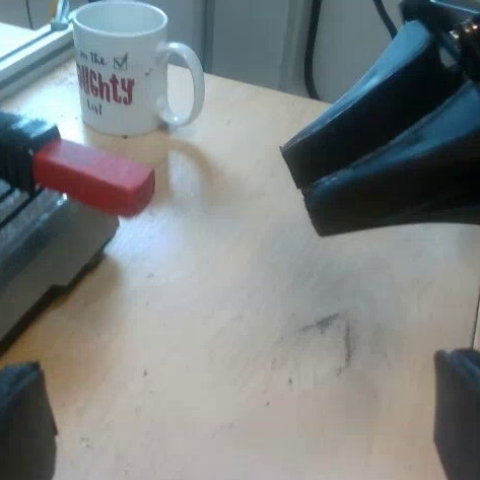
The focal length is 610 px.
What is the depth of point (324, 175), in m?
0.258
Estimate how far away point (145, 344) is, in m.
0.378
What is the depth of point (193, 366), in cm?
36.8
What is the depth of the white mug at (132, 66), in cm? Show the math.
True size ~ 10.9 cm
Endpoints: (77, 72), (198, 59)
Apparent size = sqrt((198 - 77)**2 + (72 - 59)**2) = 122 px
Distance from the camera = focal length * true size / apparent size = 610 * 10.9 / 122 = 54.5 cm
